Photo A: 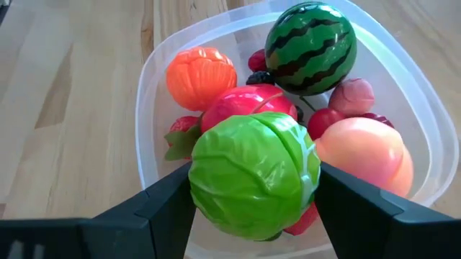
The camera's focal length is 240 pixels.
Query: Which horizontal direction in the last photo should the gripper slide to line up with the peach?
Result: right
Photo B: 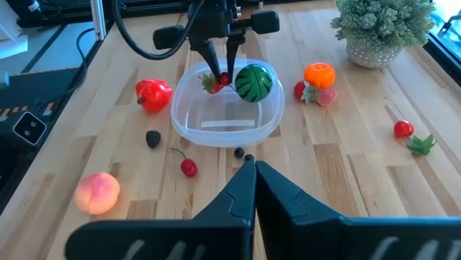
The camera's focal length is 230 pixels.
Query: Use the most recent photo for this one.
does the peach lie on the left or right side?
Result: left
